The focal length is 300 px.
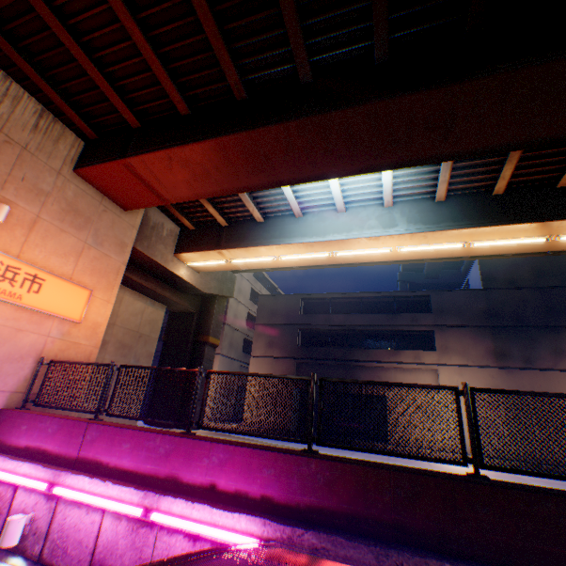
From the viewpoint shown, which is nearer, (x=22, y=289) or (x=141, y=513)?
(x=141, y=513)

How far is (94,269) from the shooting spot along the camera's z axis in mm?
9858

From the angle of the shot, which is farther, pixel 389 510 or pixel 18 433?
pixel 18 433

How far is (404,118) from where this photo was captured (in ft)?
21.5

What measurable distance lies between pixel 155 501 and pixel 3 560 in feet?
11.9

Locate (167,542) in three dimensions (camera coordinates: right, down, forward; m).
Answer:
(-1.88, 4.22, 5.00)

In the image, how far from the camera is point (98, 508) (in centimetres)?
561

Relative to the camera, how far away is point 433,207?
10.8 meters

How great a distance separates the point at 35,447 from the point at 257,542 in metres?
5.92

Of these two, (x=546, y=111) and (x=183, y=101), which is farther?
(x=183, y=101)

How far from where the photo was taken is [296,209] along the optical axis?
1203 cm

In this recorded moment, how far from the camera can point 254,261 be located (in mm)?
14097

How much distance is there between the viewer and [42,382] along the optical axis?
8.32 m

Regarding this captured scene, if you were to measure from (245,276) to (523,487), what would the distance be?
104 ft

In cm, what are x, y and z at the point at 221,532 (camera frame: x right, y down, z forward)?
(-91, 370, 454)

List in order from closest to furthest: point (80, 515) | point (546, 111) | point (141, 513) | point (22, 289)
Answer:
point (141, 513)
point (80, 515)
point (546, 111)
point (22, 289)

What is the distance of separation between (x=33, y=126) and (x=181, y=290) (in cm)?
941

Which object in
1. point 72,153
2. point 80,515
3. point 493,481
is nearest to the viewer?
point 493,481

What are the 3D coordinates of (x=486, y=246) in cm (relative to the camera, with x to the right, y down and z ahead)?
(749, -134, 1102)

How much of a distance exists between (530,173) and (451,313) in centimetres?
1644

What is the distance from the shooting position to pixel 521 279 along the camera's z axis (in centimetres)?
2328

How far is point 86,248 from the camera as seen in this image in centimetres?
960

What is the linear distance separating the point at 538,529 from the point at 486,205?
370 inches
